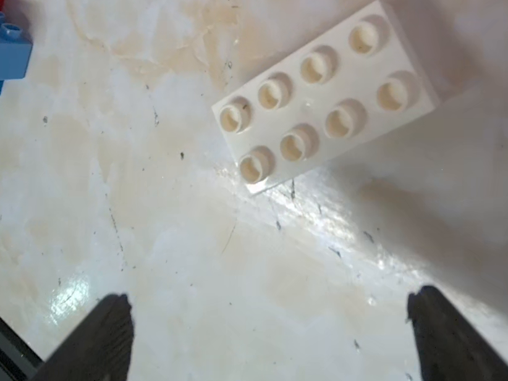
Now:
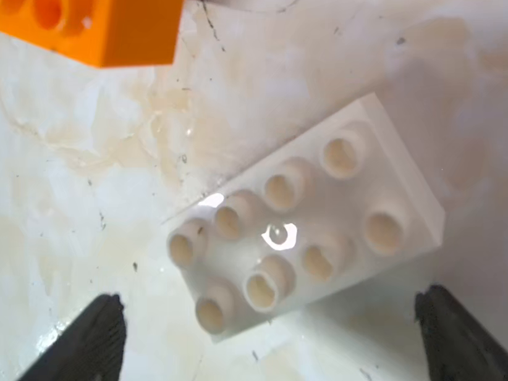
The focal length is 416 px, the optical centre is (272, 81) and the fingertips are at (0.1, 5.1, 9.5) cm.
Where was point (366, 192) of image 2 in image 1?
[379, 69]
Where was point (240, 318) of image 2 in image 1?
[274, 173]
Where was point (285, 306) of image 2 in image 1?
[311, 162]
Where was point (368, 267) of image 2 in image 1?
[378, 127]
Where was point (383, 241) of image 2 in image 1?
[391, 104]
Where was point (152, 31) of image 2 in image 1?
out of view
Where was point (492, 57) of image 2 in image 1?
out of view
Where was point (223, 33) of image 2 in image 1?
out of view
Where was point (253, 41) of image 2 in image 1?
out of view
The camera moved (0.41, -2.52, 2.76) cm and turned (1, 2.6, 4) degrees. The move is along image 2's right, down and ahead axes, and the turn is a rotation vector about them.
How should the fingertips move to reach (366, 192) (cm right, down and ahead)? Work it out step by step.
Same point in image 1: (379, 69)
Lens distortion: small
With the camera's turn undone = (379, 69) rotated by (-1, -2.6, -4) degrees = (358, 70)
Shift in y = 70 - 192 = -122 px
Pixels from centre = 70 - 81 = -11 px
Depth = (focal length * move down - pixels from centre * move ahead) / shift = (416 * (-2.52) - (-11) * 2.76) / (-122) = (-1048.32 - (-30.36)) / (-122) = -1017.96 / (-122) = 8.3 cm
Right of the camera = (x - centre x) * depth / focal length = (366 - 272) * 8.3 / 416 = 1.9 cm
Down from the camera = (y - centre y) * depth / focal length = (192 - 81) * 8.3 / 416 = 2.2 cm
Offset = (right, down, depth) - fingertips = (1.9, 2.2, 8.3) - (0.1, 5.1, 9.5) = (1.8, -2.9, -1.2) cm
Between the fingers? no
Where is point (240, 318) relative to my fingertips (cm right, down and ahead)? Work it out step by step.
Same point in image 1: (274, 173)
Lens distortion: small
With the camera's turn undone = (274, 173) rotated by (-1, -2.6, -4) degrees = (262, 181)
Shift in y = 181 - 318 = -137 px
Pixels from centre = 181 - 81 = 100 px
Depth = (focal length * move down - pixels from centre * move ahead) / shift = (416 * (-2.52) - 100 * 2.76) / (-137) = (-1048.32 - 276) / (-137) = -1324.32 / (-137) = 9.7 cm
Right of the camera ~ -0.7 cm
Down from the camera ~ 5.2 cm
Offset = (right, down, depth) - fingertips = (-0.7, 5.2, 9.7) - (0.1, 5.1, 9.5) = (-0.8, 0.1, 0.2) cm
Between the fingers? yes
